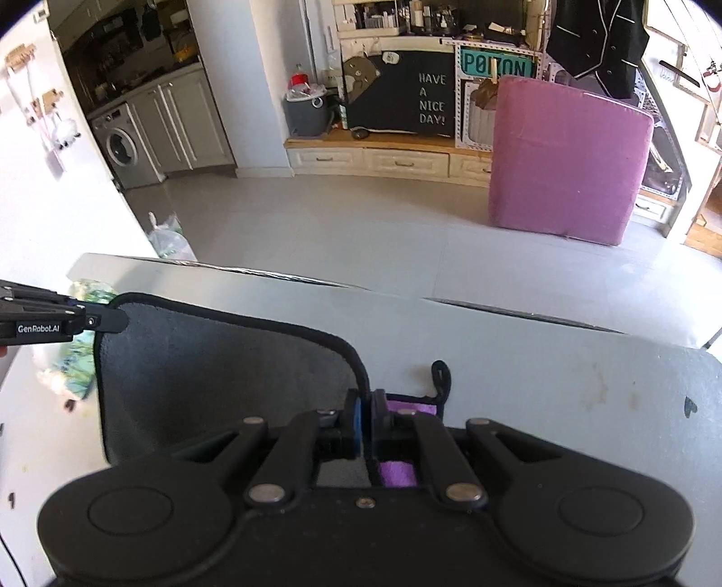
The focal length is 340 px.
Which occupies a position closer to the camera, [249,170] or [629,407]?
[629,407]

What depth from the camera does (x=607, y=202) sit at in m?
1.255

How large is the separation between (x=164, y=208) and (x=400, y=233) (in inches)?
69.46

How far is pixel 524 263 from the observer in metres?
1.400

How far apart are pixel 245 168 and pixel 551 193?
1.923 metres

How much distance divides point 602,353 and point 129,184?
11.369 ft

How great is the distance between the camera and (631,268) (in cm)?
131.9

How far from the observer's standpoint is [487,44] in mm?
1108

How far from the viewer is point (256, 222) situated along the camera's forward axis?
1.767m

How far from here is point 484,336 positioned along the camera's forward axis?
34.5cm

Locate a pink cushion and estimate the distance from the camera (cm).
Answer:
(568,158), 118.0 cm

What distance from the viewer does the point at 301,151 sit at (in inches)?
73.65

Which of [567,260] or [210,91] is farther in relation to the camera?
[210,91]

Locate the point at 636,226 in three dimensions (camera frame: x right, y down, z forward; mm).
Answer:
(1622, -520, 1502)

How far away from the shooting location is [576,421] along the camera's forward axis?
273mm

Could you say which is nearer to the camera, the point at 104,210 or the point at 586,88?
the point at 104,210

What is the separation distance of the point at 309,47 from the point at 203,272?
203.0 cm

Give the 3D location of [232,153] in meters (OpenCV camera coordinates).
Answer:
(-0.953, -1.117, 2.035)
